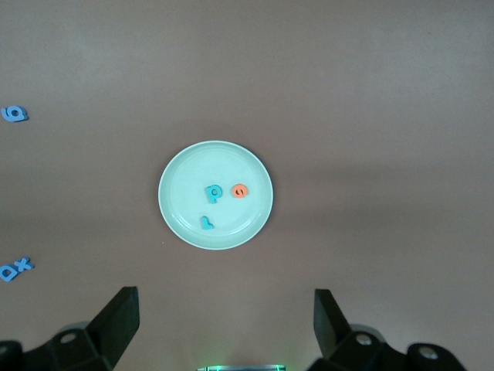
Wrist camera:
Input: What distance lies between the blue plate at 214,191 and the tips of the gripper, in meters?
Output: 0.380 meters
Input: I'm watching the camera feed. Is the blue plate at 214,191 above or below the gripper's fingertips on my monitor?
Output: above
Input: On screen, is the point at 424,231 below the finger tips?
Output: no
